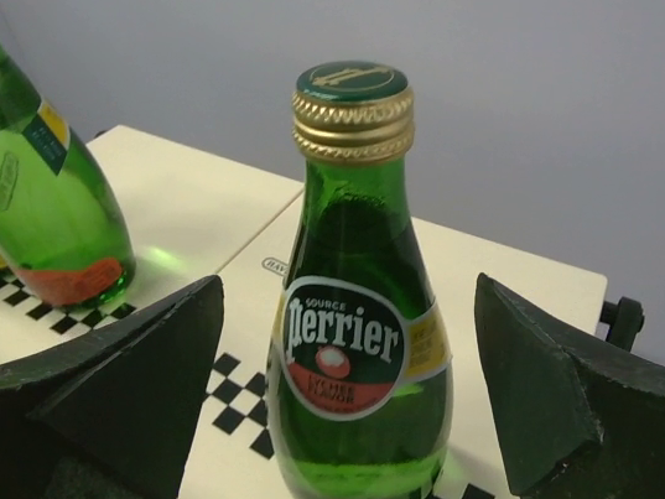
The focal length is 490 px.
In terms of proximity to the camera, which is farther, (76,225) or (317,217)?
(76,225)

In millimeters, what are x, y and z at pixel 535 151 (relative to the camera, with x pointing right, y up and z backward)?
(171, 82, -396)

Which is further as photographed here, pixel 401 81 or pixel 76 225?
pixel 76 225

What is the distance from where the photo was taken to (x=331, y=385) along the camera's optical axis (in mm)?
135

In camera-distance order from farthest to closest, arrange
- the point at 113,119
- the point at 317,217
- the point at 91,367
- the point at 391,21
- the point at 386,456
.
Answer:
the point at 113,119 → the point at 391,21 → the point at 386,456 → the point at 317,217 → the point at 91,367

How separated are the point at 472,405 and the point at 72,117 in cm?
79.9

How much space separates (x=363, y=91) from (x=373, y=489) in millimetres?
120

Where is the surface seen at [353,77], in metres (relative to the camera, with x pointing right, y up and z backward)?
(0.005, 0.037, -0.104)

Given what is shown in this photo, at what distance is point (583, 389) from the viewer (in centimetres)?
7.2

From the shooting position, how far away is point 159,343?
0.352 feet

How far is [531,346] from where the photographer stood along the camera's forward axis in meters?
0.09

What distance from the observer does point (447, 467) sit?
0.23 meters

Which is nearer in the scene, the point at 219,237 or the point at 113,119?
the point at 219,237

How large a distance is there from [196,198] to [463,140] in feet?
0.78

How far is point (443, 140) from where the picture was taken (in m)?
0.44

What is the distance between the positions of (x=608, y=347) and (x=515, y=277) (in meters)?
0.23

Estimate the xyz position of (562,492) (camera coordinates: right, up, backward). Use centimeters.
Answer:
(3.9, -4.1, -8.1)

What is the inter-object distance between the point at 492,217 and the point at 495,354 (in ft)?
1.18

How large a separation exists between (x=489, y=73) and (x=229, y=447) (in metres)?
0.33

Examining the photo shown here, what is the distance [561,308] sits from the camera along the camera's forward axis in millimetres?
284

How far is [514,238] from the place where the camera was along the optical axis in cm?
45.8

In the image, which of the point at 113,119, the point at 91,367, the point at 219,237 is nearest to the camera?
the point at 91,367

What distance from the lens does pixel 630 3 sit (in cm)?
29.9
